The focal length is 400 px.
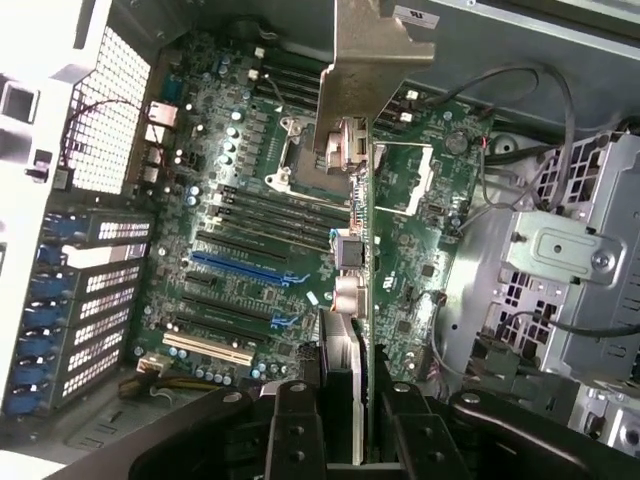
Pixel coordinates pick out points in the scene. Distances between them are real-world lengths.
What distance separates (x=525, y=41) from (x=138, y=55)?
0.283 metres

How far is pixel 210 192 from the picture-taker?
0.374 metres

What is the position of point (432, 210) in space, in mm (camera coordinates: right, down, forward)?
(106, -32, 369)

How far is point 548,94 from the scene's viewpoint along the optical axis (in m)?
0.311

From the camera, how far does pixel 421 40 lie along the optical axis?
28.9cm

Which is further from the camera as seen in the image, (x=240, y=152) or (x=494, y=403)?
(x=240, y=152)

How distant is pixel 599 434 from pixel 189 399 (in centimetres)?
33.7

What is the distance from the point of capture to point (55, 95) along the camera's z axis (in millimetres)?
222

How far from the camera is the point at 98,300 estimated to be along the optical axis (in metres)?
0.307

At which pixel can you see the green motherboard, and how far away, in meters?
(251,230), 0.371 meters

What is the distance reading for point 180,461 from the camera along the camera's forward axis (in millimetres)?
84

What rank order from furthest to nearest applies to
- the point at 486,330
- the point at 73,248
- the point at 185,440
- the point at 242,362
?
the point at 486,330, the point at 242,362, the point at 73,248, the point at 185,440

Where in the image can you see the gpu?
(372, 300)

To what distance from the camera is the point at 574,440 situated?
0.270 ft

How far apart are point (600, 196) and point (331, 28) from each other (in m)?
0.249

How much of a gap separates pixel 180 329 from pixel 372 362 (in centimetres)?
30.4

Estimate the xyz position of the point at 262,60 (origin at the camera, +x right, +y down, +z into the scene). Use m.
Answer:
(-0.052, -0.169, 0.358)

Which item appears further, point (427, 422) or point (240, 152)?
point (240, 152)

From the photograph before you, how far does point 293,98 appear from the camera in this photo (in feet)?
1.207
